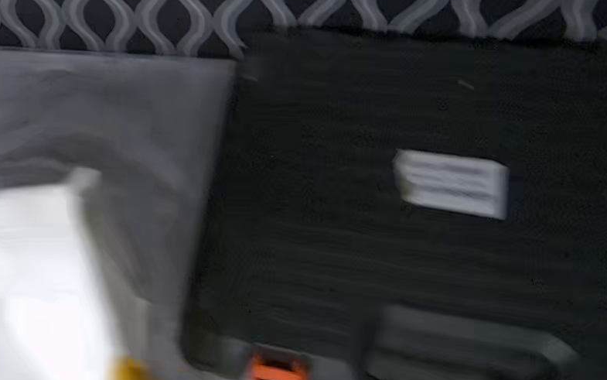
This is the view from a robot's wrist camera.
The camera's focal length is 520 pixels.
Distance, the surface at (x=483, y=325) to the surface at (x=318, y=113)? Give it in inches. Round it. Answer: 8 inches
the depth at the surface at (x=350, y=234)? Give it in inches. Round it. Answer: 16 inches
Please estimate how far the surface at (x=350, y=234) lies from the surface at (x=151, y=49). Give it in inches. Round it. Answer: 13 inches
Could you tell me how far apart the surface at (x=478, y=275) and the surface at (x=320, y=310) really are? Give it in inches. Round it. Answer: 4 inches
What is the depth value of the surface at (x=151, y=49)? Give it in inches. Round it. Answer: 24 inches
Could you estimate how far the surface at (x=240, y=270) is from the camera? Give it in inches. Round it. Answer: 15 inches
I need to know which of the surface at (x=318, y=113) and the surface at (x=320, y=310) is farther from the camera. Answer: the surface at (x=318, y=113)
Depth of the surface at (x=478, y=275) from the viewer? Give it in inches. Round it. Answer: 16 inches
